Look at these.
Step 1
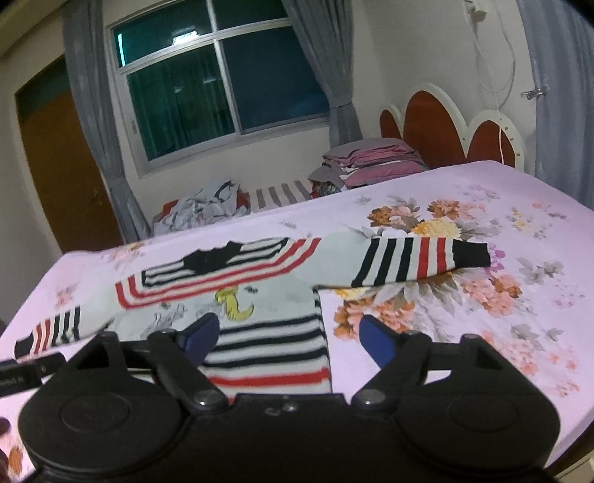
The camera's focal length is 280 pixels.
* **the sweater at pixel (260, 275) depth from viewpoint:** 1.8ft.
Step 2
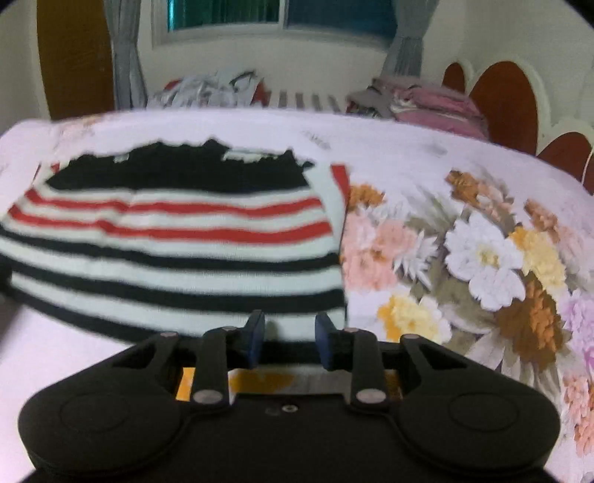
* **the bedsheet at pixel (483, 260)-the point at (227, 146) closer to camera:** The bedsheet at pixel (483, 260).
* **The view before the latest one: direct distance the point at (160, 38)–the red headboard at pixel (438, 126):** 7.1ft.
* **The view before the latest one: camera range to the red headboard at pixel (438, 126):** 4.2ft.
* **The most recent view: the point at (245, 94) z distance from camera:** 4.1ft.
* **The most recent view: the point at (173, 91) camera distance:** 3.5ft.
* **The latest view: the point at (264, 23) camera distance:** 4.4ft.
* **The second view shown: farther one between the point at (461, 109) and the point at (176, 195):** The point at (461, 109).
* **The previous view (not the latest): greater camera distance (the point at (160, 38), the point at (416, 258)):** The point at (160, 38).
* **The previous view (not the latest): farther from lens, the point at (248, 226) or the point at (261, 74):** The point at (261, 74).
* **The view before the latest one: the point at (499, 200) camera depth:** 1.9ft.
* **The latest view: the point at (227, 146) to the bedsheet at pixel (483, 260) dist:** 1.2ft.
